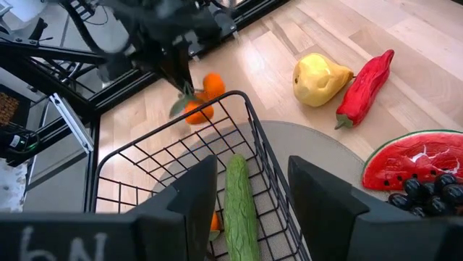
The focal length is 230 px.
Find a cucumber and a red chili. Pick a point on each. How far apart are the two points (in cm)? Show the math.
Cucumber: at (240, 218), depth ~ 29.5 cm
Red chili: at (352, 109), depth ~ 31.7 cm
Offset in the image plane ~ 21.1 cm
Depth offset = 31.7 - 29.5 = 2.2 cm
Total distance = sqrt(offset in the image plane**2 + depth offset**2) = sqrt(21.1**2 + 2.2**2) = 21.2 cm
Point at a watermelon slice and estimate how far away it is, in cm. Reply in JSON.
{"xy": [422, 155], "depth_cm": 25.7}
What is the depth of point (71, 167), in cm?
55.6
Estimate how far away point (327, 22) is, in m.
0.462
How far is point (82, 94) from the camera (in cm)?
65.8
